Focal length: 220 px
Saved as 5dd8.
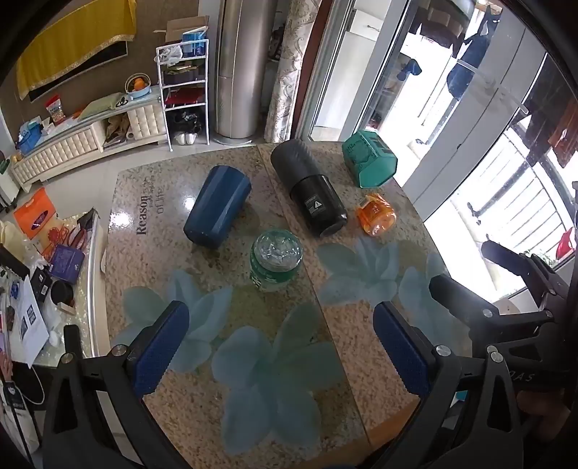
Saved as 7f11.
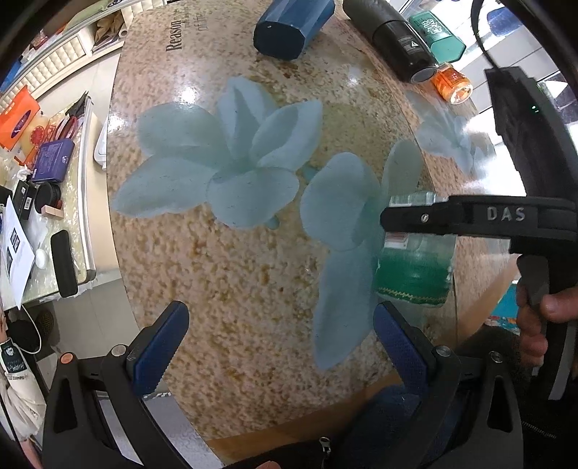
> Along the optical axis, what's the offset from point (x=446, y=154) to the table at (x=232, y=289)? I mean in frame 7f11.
-2.7 in
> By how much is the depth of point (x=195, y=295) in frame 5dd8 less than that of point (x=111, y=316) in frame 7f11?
11.7 in
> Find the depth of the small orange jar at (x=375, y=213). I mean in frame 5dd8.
13.8 in
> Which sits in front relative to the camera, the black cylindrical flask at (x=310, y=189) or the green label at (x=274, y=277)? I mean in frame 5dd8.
the green label
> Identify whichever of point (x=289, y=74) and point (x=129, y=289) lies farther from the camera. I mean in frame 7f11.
point (x=289, y=74)
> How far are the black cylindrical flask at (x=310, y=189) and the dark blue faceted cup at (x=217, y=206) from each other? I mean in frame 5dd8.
5.6 in
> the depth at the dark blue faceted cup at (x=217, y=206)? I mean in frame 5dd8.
11.9 in
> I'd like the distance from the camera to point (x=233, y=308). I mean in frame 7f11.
6.2 in
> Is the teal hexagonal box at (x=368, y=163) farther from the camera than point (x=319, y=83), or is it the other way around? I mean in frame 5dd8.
point (x=319, y=83)
